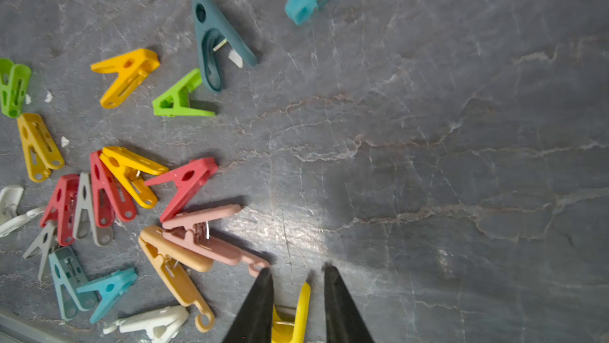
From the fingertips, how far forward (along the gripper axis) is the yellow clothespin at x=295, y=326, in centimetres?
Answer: about 1.5 cm
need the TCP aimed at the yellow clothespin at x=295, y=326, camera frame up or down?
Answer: down
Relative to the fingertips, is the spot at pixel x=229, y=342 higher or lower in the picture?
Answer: lower
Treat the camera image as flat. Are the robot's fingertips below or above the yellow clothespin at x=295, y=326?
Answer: above
